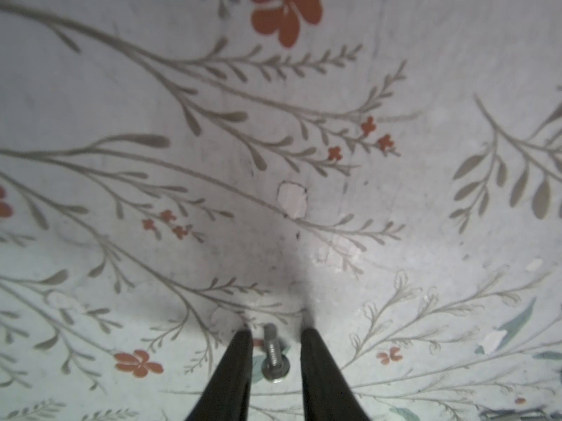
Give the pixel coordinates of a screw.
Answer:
(275, 359)

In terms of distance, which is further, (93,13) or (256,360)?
(256,360)

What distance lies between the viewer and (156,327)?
0.09 m

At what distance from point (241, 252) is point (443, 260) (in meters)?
0.07

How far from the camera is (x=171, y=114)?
5.5 cm

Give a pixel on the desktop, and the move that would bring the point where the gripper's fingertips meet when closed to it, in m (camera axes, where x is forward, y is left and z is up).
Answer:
(435, 218), offset (-0.023, -0.047, 0.048)

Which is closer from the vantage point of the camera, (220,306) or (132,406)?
(220,306)

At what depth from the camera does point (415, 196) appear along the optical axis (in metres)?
0.07

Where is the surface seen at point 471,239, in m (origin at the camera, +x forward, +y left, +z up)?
(0.077, -0.062, -0.009)

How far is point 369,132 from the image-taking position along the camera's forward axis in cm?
6.1

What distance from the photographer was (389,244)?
77mm

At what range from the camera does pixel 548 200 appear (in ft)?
0.23

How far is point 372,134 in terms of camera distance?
61mm

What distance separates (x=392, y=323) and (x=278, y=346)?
0.05 meters

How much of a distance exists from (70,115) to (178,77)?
0.087 feet

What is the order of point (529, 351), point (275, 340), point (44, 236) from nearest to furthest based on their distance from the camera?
point (44, 236), point (275, 340), point (529, 351)

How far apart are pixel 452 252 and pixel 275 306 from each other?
0.06 metres

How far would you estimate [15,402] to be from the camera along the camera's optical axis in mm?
103

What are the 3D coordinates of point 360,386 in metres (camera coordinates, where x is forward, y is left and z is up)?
(0.116, -0.039, -0.081)
